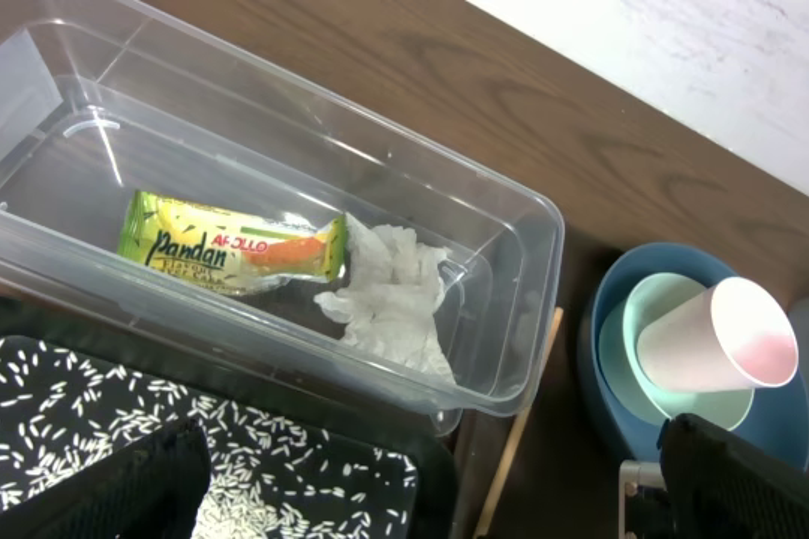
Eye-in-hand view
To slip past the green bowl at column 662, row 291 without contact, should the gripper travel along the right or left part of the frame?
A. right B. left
B
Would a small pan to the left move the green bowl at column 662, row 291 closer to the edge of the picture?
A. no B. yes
B
